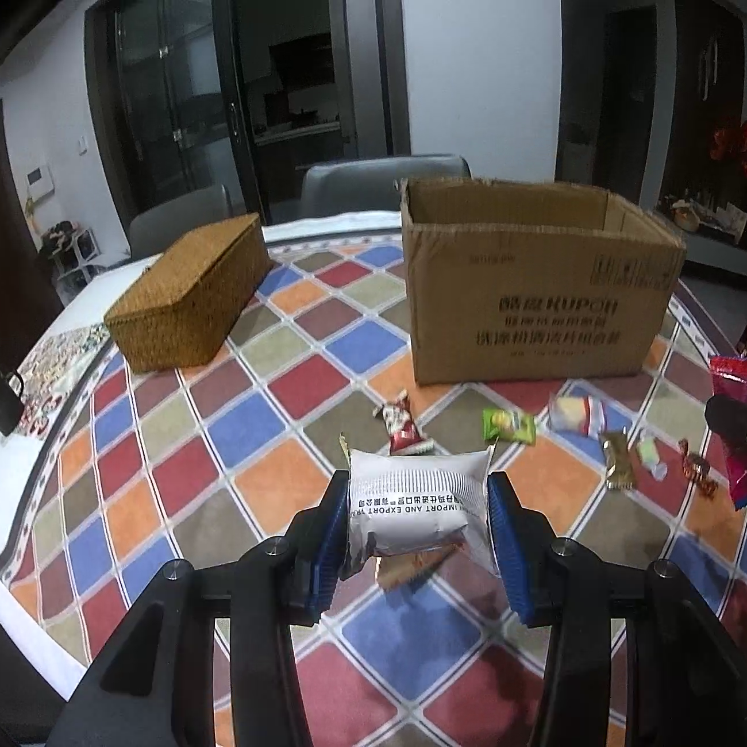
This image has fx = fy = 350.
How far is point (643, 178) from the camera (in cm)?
192.9
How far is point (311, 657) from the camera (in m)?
0.172
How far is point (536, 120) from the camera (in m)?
1.022
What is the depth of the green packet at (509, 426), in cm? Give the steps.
Actual size ≈ 4.6 cm
Edges: (481, 424), (536, 428)
Size in pixels = √((536 - 481)² + (428 - 424)²) = 55 px
Distance = focal length × actual size / size in pixels = 350 × 4.6 / 55 = 29.3 cm
